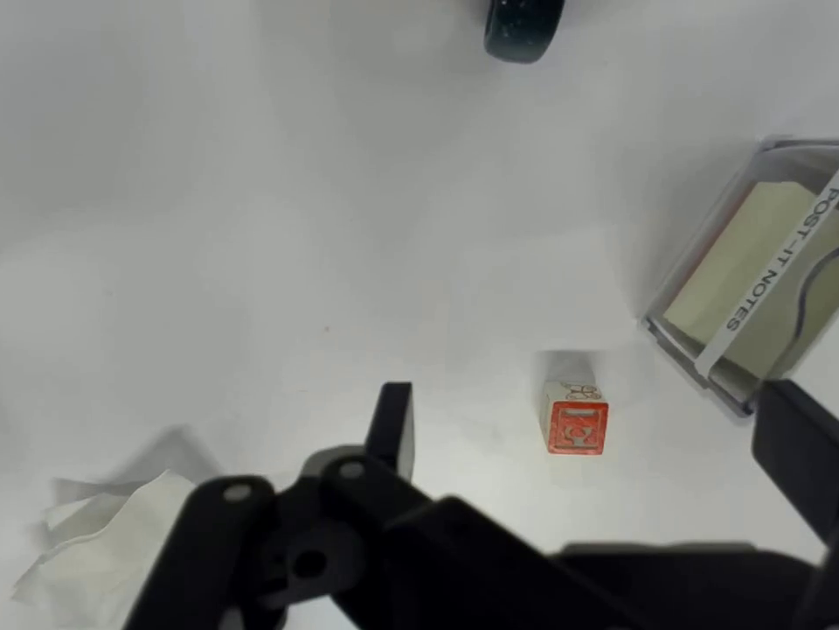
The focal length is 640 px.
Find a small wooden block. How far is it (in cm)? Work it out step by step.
Position in the image: (574, 405)
Opposite edges: (570, 453), (577, 383)
Apparent span = √((577 − 570)² + (453 − 383)²) = 70 px
Physical span ≈ 3.8 cm
Distance from the camera = focal length × physical span / apparent span = 640 × 3.8 / 70 = 34.7 cm
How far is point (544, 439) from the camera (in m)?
0.35
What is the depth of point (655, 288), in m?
0.35
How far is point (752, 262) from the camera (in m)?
0.27
